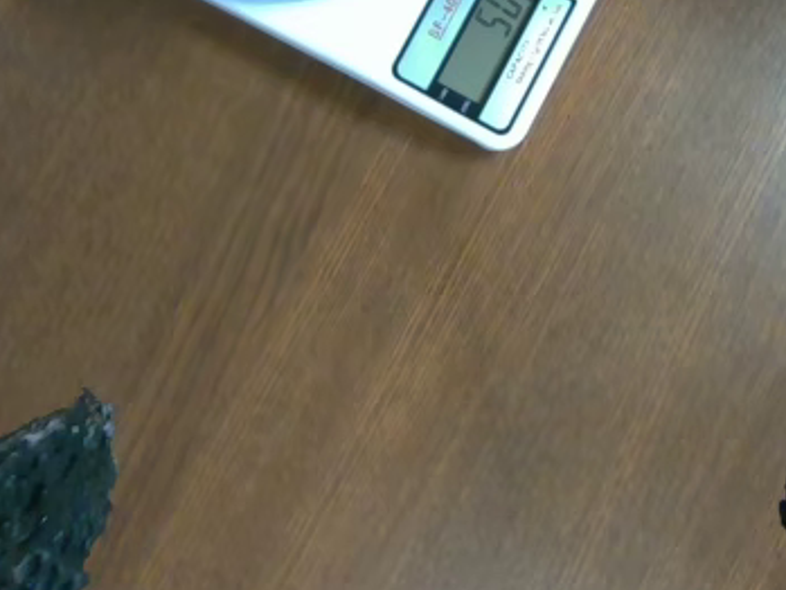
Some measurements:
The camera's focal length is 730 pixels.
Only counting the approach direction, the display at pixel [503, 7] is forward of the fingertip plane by 0.24m.
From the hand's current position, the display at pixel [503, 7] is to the right.
